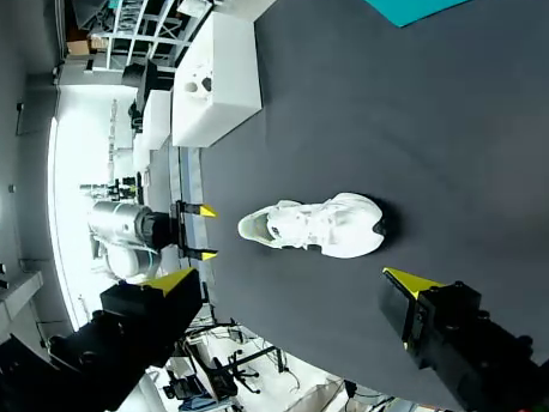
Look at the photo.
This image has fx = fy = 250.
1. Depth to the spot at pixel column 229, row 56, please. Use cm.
55.5
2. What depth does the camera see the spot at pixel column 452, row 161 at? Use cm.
27.3
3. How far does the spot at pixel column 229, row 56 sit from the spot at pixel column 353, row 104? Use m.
0.364
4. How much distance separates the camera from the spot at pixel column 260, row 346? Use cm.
239.2
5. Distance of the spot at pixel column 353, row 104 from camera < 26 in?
Yes
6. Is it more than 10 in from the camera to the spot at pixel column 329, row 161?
Yes
